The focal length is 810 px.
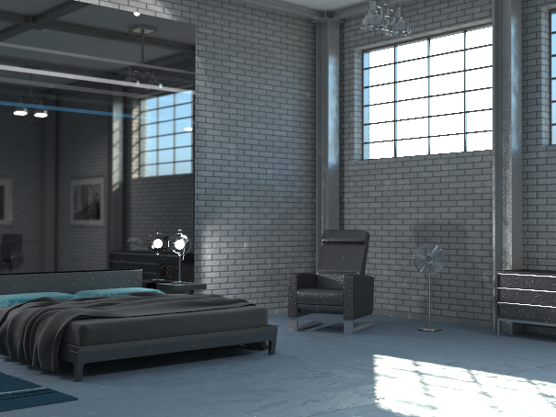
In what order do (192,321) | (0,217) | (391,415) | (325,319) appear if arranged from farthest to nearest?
(325,319)
(0,217)
(192,321)
(391,415)

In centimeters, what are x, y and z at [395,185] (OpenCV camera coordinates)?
(148, -30, 1022)

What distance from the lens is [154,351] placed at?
6430 millimetres

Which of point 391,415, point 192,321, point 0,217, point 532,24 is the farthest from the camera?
point 532,24

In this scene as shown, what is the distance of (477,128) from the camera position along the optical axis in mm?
9522

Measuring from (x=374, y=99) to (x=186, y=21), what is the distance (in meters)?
2.72

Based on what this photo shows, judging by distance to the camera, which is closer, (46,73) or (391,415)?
(391,415)

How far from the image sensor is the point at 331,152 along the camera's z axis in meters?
10.8

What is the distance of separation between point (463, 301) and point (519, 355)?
2.20 meters

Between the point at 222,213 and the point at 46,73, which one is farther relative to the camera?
the point at 222,213

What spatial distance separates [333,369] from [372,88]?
5251 mm

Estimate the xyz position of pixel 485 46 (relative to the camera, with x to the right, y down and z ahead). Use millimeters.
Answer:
(2420, -1890, 9426)

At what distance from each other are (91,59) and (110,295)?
8.33 ft

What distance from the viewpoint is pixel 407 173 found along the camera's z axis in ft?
33.0

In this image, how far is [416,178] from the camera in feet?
32.7

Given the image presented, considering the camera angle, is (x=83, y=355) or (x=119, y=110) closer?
(x=83, y=355)

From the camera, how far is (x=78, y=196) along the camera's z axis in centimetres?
859

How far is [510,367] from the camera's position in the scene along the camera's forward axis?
21.5 ft

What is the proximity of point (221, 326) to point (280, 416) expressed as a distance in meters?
2.05

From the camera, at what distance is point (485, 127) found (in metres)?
9.43

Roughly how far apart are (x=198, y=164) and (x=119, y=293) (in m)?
2.20

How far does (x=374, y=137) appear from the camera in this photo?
10774 millimetres

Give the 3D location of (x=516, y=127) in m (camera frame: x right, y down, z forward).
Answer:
(2.55, -0.87, 8.65)
